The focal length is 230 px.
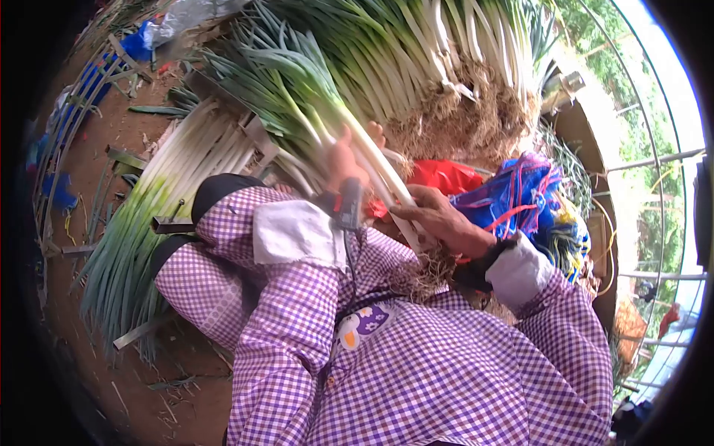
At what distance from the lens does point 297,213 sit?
0.896 feet

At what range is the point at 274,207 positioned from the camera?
0.896ft

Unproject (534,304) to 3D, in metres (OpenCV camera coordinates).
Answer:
(0.266, 0.140, 0.263)

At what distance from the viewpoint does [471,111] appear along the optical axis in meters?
0.557

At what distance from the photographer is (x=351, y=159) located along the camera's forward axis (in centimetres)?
37.4

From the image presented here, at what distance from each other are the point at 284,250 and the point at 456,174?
0.717m

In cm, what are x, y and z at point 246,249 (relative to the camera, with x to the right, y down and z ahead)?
(-16.2, 4.7, 28.3)

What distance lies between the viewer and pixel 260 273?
0.309 metres

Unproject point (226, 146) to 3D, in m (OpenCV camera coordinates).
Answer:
(-0.371, -0.185, 0.519)

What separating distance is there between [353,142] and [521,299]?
1.270ft

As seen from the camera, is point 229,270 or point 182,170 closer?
point 229,270

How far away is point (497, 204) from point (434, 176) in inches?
10.53

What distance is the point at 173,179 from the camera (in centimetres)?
47.2

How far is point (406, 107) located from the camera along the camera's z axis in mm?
610

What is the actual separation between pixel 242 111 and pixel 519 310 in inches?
29.67

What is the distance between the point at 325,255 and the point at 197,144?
0.520 metres

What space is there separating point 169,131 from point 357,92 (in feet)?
2.502

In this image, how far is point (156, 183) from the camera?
0.455m

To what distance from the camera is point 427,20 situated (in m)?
0.477
